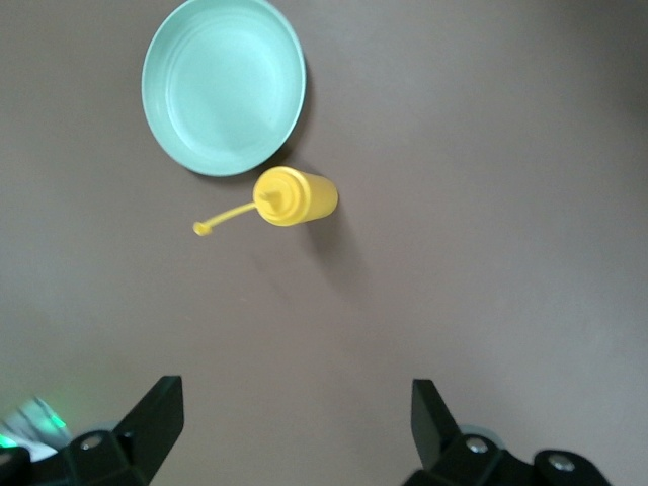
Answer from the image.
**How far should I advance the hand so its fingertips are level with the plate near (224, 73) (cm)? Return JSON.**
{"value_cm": 31.5}

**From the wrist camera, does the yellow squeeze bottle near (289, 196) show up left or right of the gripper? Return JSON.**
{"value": "left"}

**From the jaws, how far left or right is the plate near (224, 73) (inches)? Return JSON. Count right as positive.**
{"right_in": -4.1}

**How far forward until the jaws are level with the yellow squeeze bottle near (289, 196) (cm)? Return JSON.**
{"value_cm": 15.3}

